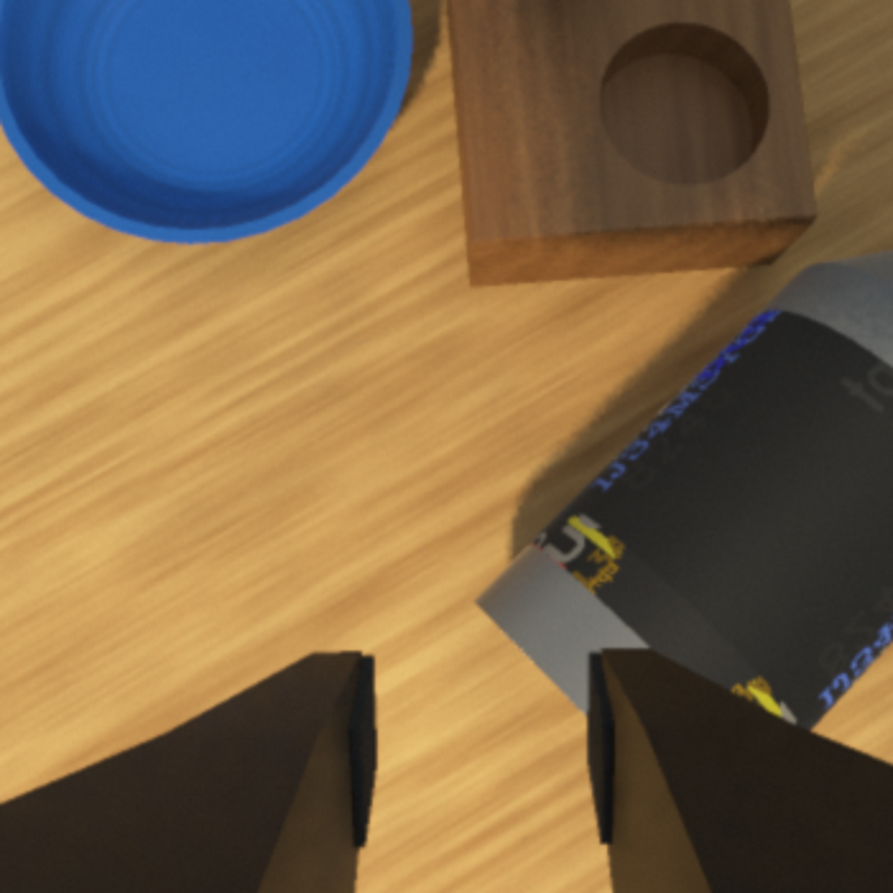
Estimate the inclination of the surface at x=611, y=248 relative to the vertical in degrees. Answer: 0
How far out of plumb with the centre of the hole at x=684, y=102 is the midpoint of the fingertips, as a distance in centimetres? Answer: 11.5
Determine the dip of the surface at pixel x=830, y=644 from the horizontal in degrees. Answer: 35
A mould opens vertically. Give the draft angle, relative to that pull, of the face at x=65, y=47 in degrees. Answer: 51
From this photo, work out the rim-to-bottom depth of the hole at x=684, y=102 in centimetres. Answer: 1.4
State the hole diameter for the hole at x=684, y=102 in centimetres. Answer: 3.4
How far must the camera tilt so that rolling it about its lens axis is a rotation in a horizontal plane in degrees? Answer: 7
